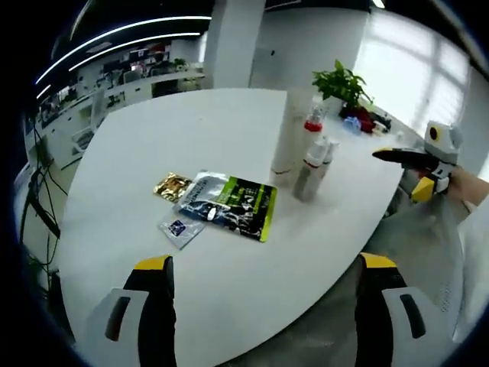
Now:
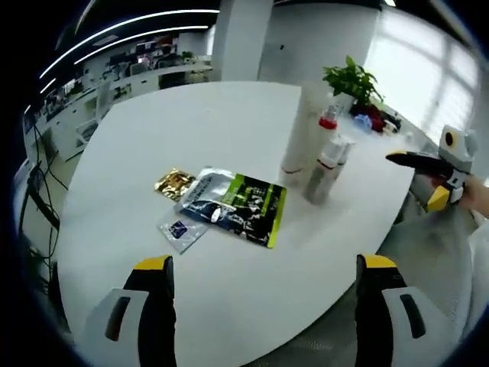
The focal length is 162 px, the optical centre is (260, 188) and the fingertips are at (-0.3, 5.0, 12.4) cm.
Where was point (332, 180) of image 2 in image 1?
[319, 178]
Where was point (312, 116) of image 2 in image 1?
[297, 120]
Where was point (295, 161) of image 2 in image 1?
[283, 163]
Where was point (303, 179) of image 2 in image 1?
[292, 178]
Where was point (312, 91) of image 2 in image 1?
[297, 96]
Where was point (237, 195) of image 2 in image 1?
[230, 195]
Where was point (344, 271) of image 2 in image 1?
[335, 263]
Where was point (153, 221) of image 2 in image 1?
[154, 221]
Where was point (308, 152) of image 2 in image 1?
[295, 154]
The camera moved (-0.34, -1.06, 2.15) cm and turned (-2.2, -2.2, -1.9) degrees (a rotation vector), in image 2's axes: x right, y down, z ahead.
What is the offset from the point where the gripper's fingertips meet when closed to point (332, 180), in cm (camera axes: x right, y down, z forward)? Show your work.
Match in image 1: (319, 178)
Lens distortion: small
With the camera's turn undone = (319, 178) rotated by (2.2, 2.2, 1.9) degrees = (327, 174)
Parallax in y = 174 - 180 = -6 px, too small to triangulate
Depth ≈ 26.0 cm
Right of the camera ≈ 12.5 cm
Down from the camera ≈ -1.4 cm
Offset = (right, down, depth) - fingertips = (12.5, -1.4, 26.0) - (-0.3, 5.0, 12.4) = (12.8, -6.4, 13.6) cm
Between the fingers? no
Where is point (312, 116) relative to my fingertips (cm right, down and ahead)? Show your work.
Match in image 1: (297, 120)
Lens distortion: too large to triangulate
Depth ≈ 20.7 cm
Right of the camera ≈ 7.4 cm
Down from the camera ≈ -10.3 cm
Offset = (right, down, depth) - fingertips = (7.4, -10.3, 20.7) - (-0.3, 5.0, 12.4) = (7.7, -15.3, 8.3) cm
Between the fingers? no
